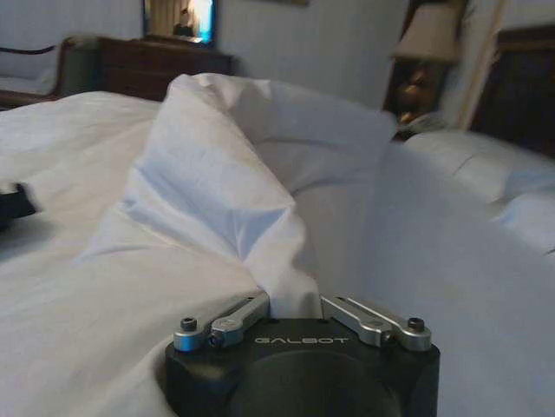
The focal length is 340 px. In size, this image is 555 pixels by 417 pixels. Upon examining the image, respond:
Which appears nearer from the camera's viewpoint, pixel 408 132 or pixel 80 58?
pixel 408 132

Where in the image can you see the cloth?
[286, 291]

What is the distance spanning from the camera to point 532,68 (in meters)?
1.50

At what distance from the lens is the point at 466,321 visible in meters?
0.51

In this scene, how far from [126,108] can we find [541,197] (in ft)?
4.86

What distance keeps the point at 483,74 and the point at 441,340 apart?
6.492 ft

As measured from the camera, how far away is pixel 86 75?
3.04m

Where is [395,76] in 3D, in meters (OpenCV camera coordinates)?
(1.193, -1.337, 3.306)

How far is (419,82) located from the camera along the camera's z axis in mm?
2227

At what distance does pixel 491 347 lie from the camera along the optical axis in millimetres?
470

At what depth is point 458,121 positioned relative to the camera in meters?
2.11

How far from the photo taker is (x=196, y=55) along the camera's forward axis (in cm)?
290.2

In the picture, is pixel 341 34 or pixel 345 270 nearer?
pixel 345 270

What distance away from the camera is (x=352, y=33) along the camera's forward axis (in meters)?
3.27

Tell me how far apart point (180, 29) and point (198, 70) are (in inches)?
26.41

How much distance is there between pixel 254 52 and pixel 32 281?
3.36m

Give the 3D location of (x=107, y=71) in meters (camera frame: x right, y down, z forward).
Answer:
(-1.455, -1.239, 2.962)

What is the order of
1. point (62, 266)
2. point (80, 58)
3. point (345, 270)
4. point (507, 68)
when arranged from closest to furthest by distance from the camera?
point (62, 266)
point (345, 270)
point (507, 68)
point (80, 58)
